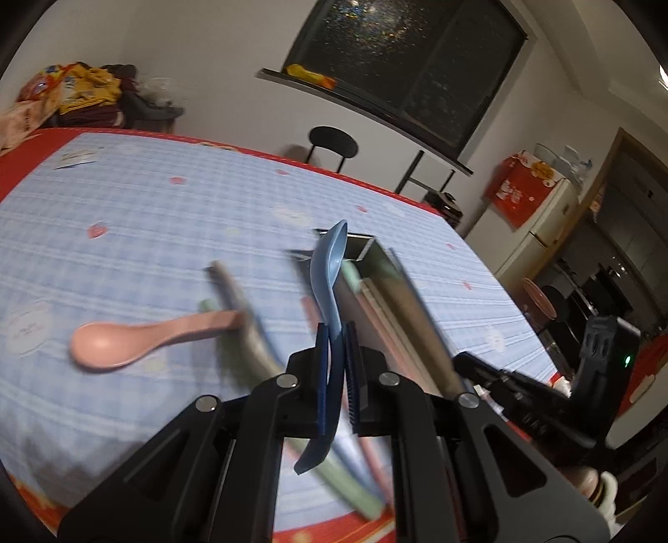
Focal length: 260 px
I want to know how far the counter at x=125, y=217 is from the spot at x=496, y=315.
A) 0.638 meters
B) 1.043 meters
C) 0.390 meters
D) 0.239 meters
A) 0.638 meters
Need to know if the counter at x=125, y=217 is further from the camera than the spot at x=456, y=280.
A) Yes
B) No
B) No
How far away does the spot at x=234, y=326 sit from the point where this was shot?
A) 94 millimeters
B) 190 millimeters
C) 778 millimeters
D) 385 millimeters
B) 190 millimeters
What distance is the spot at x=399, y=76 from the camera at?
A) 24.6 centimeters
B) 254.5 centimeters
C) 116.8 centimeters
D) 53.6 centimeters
C) 116.8 centimeters
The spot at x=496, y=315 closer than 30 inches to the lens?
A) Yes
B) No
A) Yes
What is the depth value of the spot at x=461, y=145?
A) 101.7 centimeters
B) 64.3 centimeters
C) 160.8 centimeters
C) 160.8 centimeters
